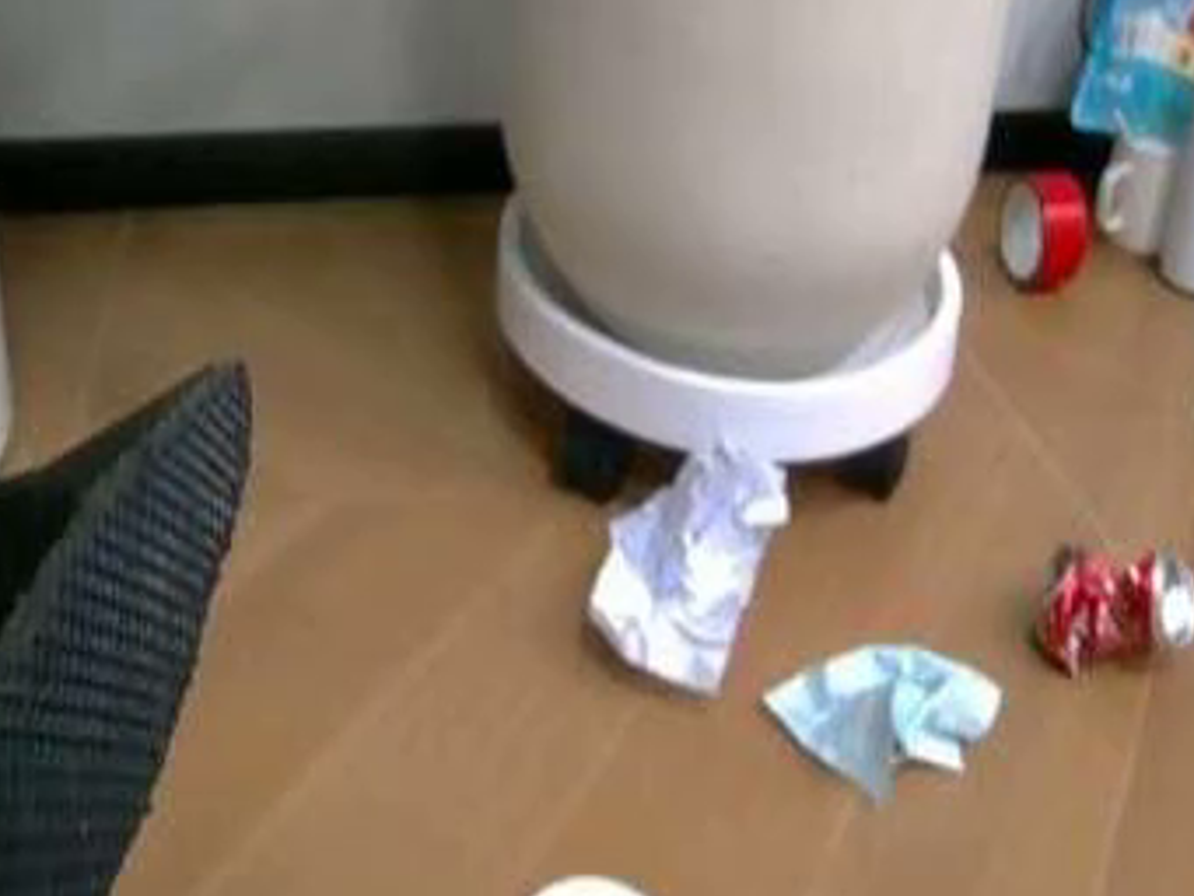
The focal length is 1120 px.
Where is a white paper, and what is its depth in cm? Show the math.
Pixel: (674, 589)
Opposite edges: (610, 528), (749, 584)
Size in the image = sqrt((749 - 610)^2 + (584 - 528)^2) = 150 px
Physical size: about 10.2 cm
Depth = focal length * physical size / size in the image = 1120 * 10.2 / 150 = 76.2 cm
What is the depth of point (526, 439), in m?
0.94
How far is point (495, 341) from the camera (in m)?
1.04
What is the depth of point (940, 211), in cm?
81.2
